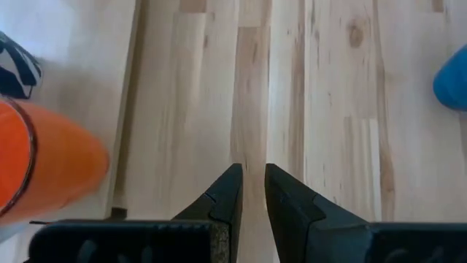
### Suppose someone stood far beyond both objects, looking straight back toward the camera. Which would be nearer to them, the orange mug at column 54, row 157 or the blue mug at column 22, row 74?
the blue mug

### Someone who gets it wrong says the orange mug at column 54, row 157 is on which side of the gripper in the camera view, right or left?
right

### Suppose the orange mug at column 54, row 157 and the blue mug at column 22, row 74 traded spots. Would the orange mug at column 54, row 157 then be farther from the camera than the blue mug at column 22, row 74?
yes

